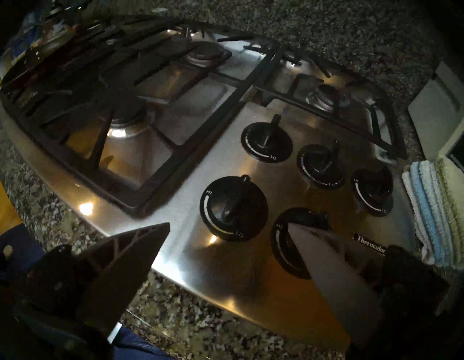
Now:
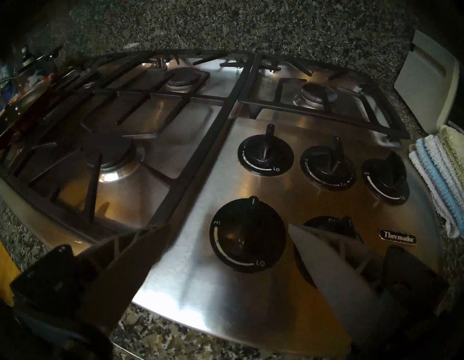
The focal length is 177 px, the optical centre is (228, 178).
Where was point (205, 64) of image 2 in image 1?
[229, 43]
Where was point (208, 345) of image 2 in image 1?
[178, 297]
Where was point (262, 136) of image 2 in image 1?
[267, 124]
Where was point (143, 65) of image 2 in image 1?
[168, 31]
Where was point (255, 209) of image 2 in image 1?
[244, 187]
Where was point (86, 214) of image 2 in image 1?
[91, 162]
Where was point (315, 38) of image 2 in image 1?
[343, 42]
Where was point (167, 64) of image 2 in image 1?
[192, 35]
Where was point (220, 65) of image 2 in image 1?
[244, 47]
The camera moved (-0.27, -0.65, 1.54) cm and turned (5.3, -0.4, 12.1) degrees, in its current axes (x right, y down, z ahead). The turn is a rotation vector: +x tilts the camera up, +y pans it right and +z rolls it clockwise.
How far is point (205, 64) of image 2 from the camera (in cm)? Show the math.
Same point in image 1: (229, 43)
Lens distortion: too large to triangulate
Estimated depth ≈ 37.8 cm
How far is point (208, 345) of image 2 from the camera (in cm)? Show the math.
Same point in image 1: (178, 297)
Lens distortion: too large to triangulate
Estimated depth ≈ 11.2 cm
